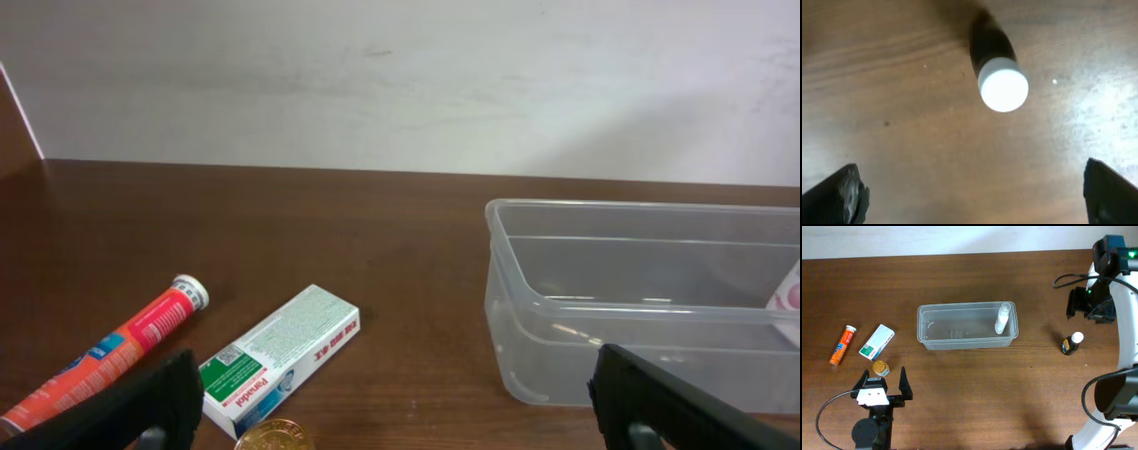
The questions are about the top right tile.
> Current distance from fingertips to the small dark bottle located at (997, 73) (centimeters)? Number only.
9.0
